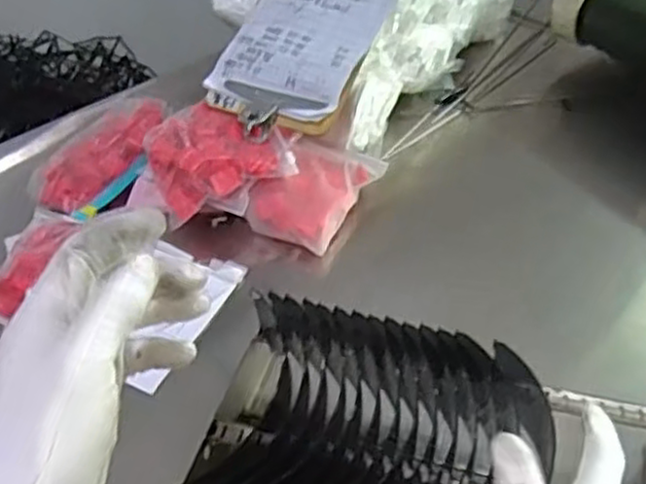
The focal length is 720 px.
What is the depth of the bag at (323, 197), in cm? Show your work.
Edge pixels: (244, 218), (386, 165)
Physical size ≈ 15.0 cm
Apparent size = √((386 - 244)² + (218 - 165)²) = 152 px
Distance from the camera = focal length × physical size / apparent size = 720 × 15.0 / 152 = 71.1 cm
